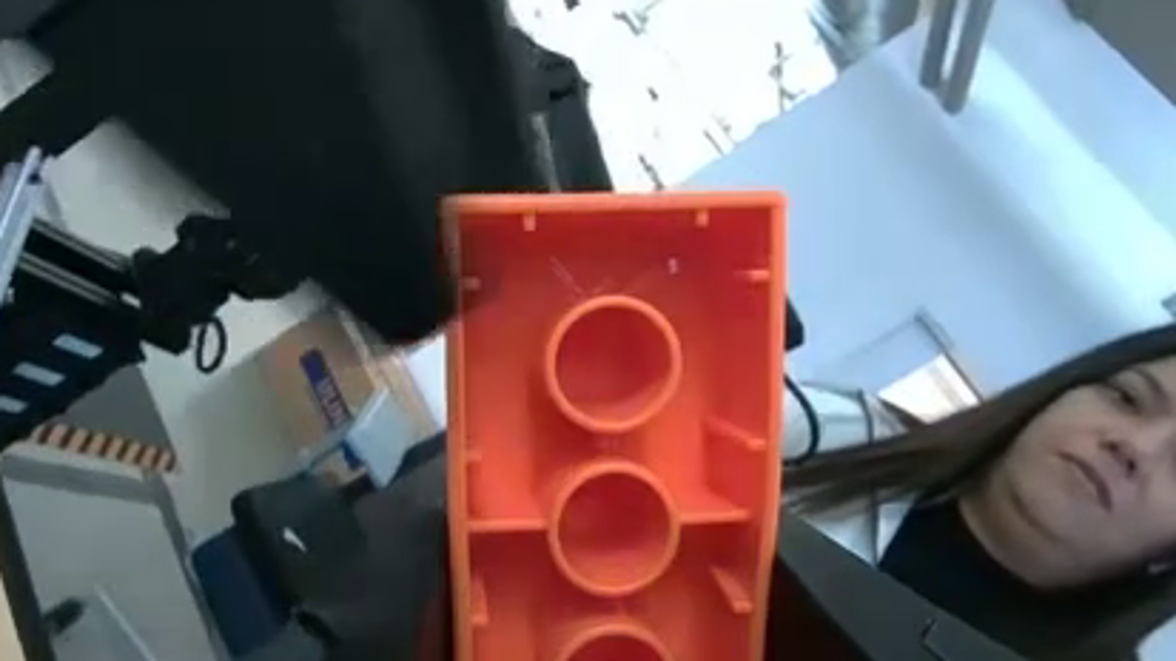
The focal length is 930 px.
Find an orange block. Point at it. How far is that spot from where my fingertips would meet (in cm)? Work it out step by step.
Where the fingertips would meet: at (595, 548), depth: about 11.0 cm
Orange block: at (613, 337), depth: about 9.3 cm
Forward = object depth - fingertip depth = 9.3 - 11.0 = -1.7 cm
Right of the fingertips: about 0.0 cm
Down from the fingertips: about -2.4 cm
Total distance = sqrt(forward^2 + right^2 + down^2) = sqrt((-1.7)^2 + 0.0^2 + (-2.4)^2) = 2.9 cm
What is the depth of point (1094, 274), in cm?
284.4
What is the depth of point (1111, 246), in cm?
284.4
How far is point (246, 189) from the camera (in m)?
0.091
